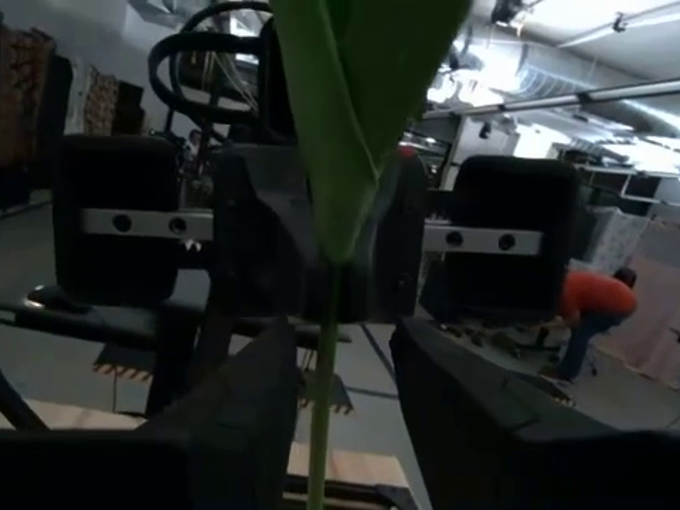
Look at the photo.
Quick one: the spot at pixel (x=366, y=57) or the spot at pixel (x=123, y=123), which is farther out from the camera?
the spot at pixel (x=123, y=123)
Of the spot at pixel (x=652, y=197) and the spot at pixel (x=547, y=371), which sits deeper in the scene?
the spot at pixel (x=652, y=197)
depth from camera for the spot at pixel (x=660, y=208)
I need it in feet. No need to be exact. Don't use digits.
seventeen feet
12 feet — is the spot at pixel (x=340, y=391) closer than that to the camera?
yes
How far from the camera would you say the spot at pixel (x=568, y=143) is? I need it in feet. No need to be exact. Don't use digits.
seventeen feet
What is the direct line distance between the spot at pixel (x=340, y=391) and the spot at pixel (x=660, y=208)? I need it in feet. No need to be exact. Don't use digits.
fourteen feet
